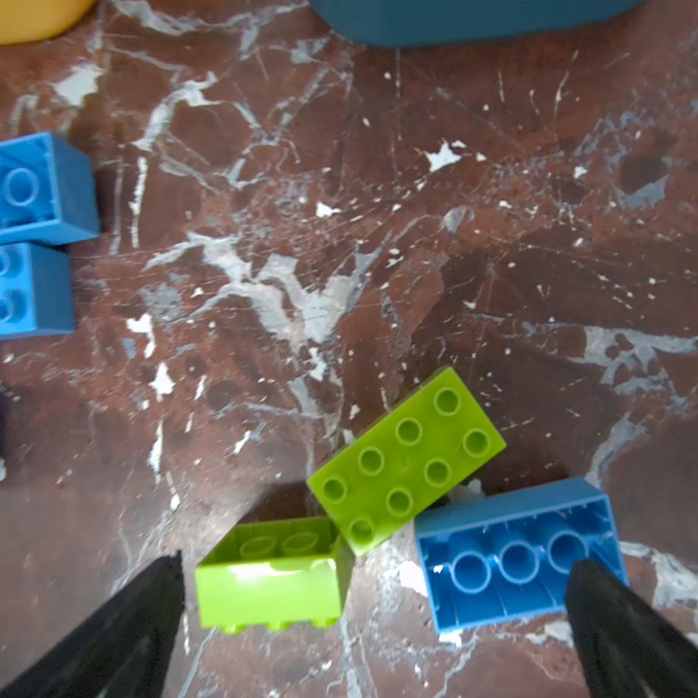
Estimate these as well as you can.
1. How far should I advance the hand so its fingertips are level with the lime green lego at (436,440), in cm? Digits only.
4.7
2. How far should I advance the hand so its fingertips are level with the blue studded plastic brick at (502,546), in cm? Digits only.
2.8
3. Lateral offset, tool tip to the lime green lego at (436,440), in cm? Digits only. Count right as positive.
2.5
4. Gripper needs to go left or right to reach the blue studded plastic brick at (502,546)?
right
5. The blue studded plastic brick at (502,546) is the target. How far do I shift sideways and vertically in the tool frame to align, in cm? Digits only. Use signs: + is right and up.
4.6, -2.6
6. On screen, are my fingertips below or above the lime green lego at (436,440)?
below
